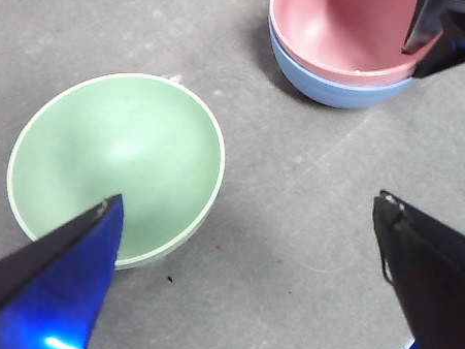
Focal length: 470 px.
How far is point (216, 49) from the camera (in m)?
0.48
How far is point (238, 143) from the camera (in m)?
0.43
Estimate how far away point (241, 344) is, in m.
0.34
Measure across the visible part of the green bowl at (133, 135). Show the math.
Actual span ≈ 14.8 cm
Edge pixels: (20, 132), (214, 198)
Span in the image = sqrt((214 - 20)^2 + (198 - 132)^2) = 205 px
